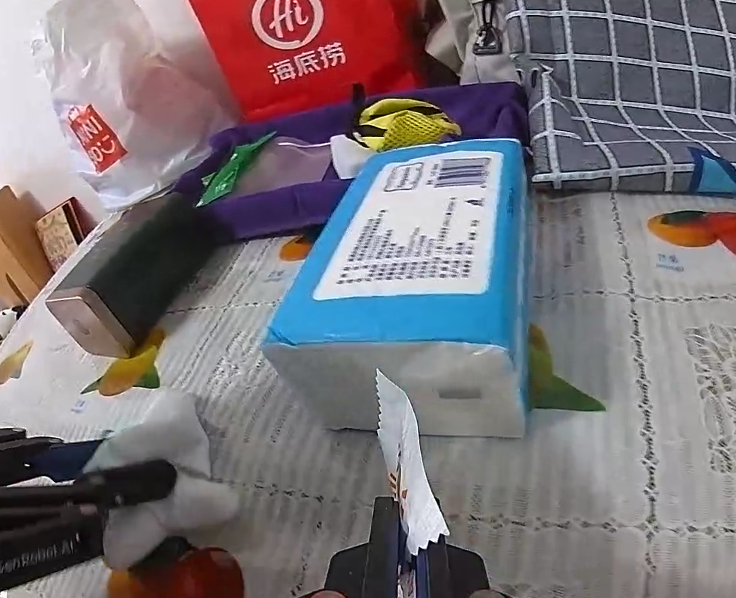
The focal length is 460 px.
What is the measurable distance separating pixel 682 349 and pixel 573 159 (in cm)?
15.3

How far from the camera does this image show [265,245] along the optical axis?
35.1 cm

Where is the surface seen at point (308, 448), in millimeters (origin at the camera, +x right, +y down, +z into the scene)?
(-27, 64, 192)

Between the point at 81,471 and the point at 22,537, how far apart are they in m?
0.085

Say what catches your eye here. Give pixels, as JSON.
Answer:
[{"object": "small white snack sachet", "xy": [408, 461]}]

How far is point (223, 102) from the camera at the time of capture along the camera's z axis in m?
0.570

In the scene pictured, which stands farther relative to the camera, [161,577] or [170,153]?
[170,153]

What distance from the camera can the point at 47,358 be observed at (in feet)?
1.201

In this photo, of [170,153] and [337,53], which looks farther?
[170,153]

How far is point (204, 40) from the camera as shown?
0.594m

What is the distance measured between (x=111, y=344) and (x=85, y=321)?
27 mm

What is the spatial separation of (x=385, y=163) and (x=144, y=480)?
0.657 ft

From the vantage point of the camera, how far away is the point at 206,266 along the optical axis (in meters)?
0.361

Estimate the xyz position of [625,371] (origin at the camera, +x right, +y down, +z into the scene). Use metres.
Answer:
(0.108, 0.027, 0.171)

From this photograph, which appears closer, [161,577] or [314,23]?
[161,577]

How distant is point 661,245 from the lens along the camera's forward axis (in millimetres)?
223

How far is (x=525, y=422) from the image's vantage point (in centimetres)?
16.1

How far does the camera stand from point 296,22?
1.492 ft
